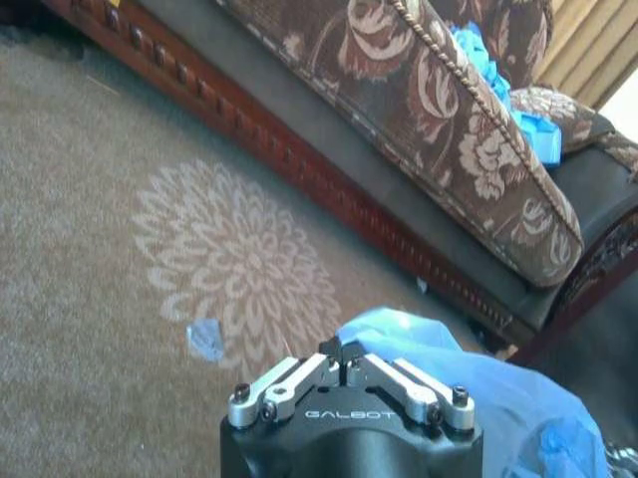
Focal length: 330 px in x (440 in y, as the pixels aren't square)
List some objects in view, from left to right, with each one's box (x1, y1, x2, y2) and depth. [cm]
1. brown floral sofa: [44, 0, 638, 360], 61.4 cm
2. clear plastic scrap: [186, 318, 223, 361], 47.1 cm
3. blue plastic bag: [452, 22, 562, 167], 99.6 cm

